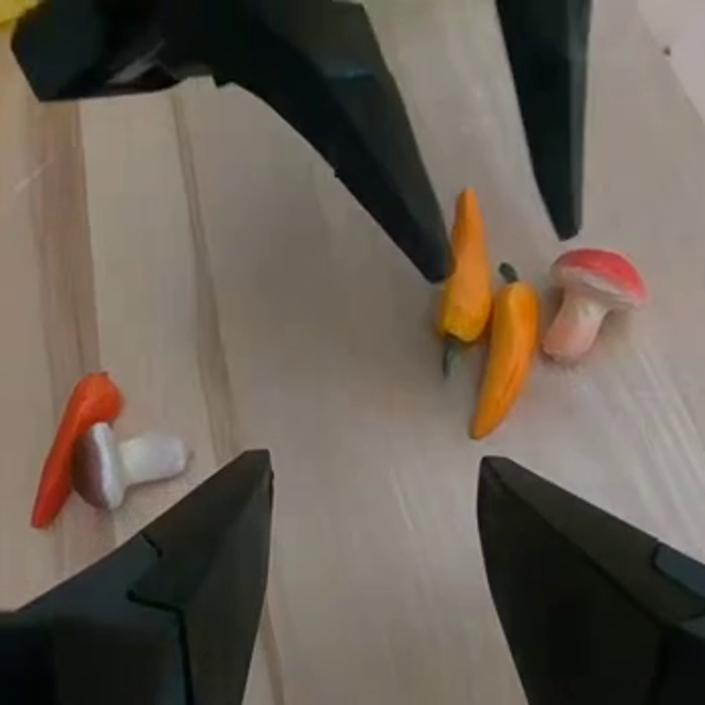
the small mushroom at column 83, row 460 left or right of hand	Left.
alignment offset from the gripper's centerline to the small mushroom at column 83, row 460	Left 0.090 meters and down 0.050 meters.
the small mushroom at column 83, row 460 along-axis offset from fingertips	0.098 meters.
